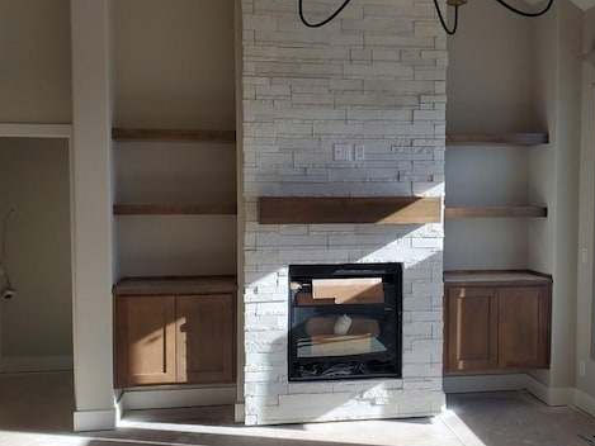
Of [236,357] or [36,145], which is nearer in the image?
[236,357]

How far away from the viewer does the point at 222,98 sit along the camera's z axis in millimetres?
4347

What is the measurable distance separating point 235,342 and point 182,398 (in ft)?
2.16

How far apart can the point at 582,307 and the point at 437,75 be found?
1976 millimetres

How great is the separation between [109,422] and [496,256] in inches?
122

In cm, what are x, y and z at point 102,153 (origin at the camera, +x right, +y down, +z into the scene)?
(-127, -45, 387)

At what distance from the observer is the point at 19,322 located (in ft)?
17.2

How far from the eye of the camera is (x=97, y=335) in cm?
391

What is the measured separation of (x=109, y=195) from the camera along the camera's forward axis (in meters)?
3.90

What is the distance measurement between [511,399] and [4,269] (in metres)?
4.35

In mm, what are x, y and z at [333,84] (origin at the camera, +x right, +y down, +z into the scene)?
(242, -940, 3942)

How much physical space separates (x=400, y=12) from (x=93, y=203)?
243 centimetres

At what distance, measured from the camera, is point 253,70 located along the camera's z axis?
3862mm

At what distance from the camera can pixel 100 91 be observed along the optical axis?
12.6 ft

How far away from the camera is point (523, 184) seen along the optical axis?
15.0ft

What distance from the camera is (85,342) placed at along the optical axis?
154 inches

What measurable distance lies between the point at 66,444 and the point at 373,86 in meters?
3.03

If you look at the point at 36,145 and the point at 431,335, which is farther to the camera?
the point at 36,145

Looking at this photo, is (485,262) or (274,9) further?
(485,262)

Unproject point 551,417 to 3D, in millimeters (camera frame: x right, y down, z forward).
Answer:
(1767, 1356, 3994)

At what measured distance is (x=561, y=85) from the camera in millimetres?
4150
